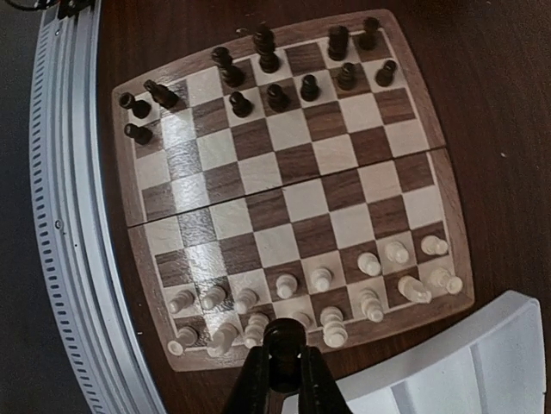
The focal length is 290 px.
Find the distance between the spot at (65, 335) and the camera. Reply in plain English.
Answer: Looking through the camera, the spot at (65, 335) is about 0.271 meters away.
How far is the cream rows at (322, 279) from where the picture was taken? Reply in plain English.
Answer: Seen from the camera, the cream rows at (322, 279) lies at a depth of 0.202 meters.
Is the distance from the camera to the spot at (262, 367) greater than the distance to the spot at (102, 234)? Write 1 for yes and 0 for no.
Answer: 0
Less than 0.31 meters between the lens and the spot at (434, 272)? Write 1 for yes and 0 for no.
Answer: 1
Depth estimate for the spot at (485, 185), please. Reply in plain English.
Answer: The z-distance from the camera to the spot at (485, 185) is 0.236 meters.
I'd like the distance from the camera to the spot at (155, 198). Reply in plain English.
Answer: The spot at (155, 198) is at a depth of 0.238 meters.
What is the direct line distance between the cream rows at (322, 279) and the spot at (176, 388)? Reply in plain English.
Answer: From the cream rows at (322, 279) to the spot at (176, 388) it is 0.211 meters.
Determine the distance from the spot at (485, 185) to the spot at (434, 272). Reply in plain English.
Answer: The spot at (485, 185) and the spot at (434, 272) are 0.107 meters apart.
